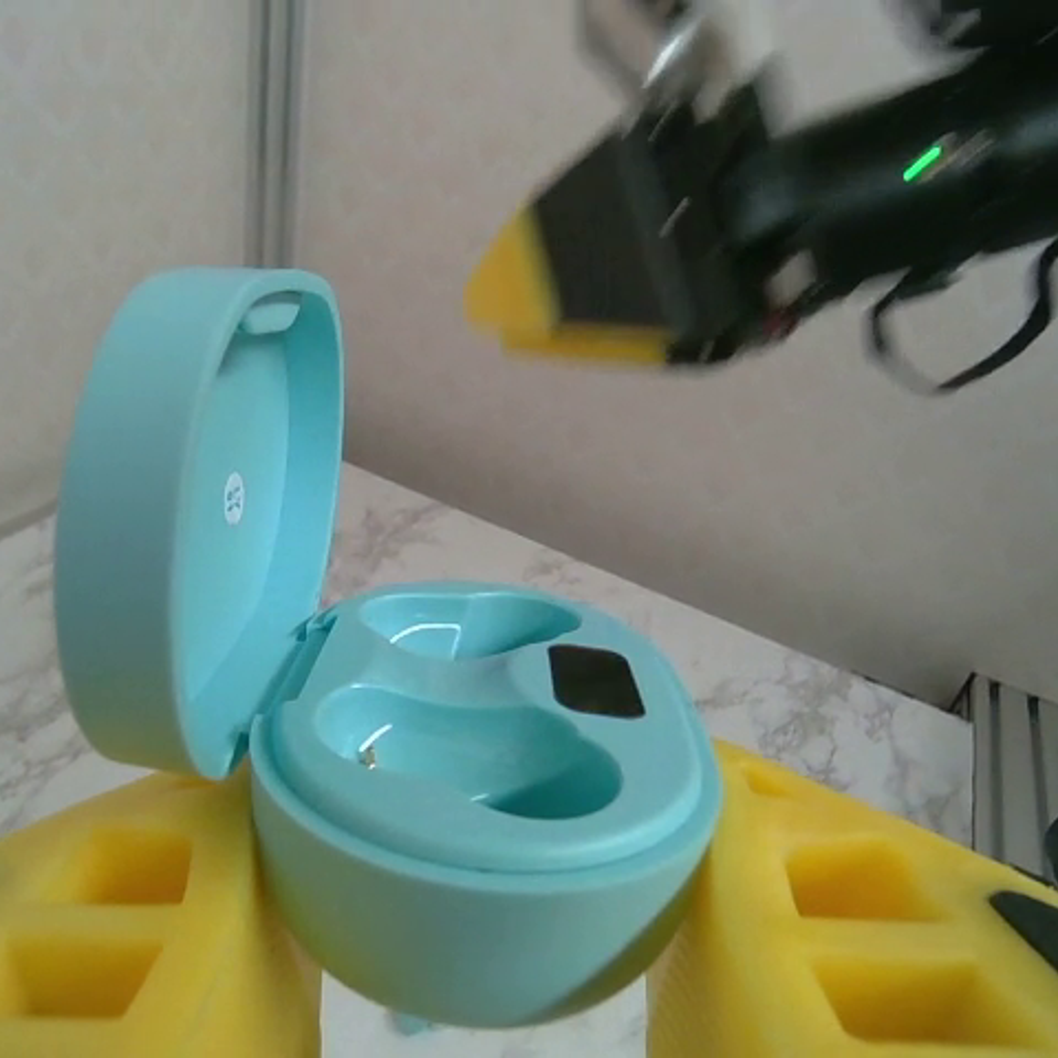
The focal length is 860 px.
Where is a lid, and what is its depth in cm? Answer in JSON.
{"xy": [184, 375], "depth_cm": 6.2}
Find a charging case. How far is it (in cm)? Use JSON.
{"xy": [488, 781], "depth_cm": 7.5}
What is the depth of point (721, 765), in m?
0.078
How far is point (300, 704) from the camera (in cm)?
7.4
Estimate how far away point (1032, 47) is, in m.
0.234
